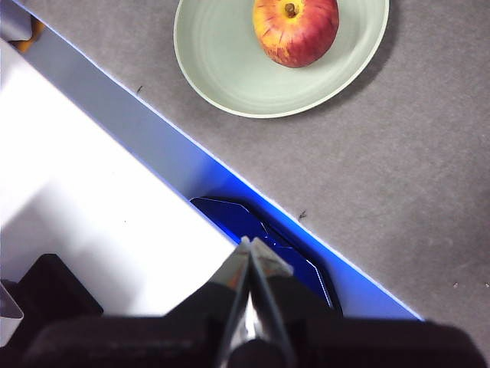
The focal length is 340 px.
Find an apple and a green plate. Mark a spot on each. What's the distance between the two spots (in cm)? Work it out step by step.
Apple: pixel (295, 30), depth ≈ 27.1 cm
Green plate: pixel (223, 63), depth ≈ 35.6 cm
Offset in the image plane ≈ 6.2 cm
Depth offset = 35.6 − 27.1 = 8.5 cm
Straight-line distance = √(offset in the image plane² + depth offset²) = √(6.2² + 8.5²) = 10.5 cm
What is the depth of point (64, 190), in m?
0.380
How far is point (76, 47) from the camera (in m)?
0.410
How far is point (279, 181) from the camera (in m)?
0.320
